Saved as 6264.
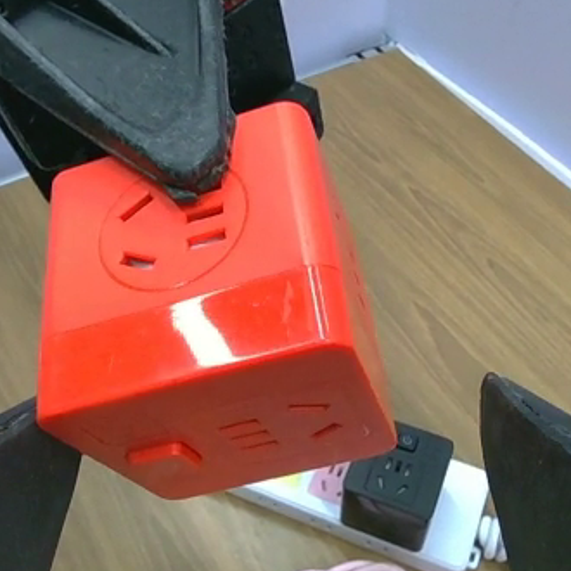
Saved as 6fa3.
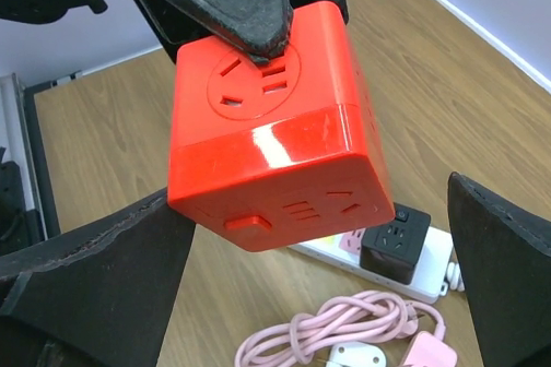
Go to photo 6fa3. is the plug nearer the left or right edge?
Right.
